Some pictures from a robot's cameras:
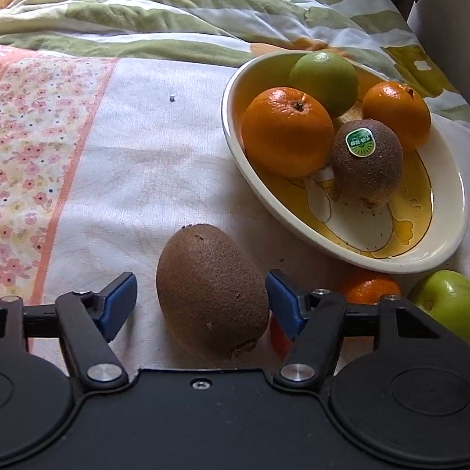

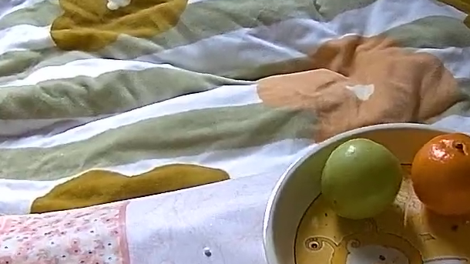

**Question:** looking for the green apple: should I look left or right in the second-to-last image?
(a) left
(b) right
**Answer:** (b)

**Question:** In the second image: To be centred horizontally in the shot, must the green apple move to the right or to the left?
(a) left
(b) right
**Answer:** (a)

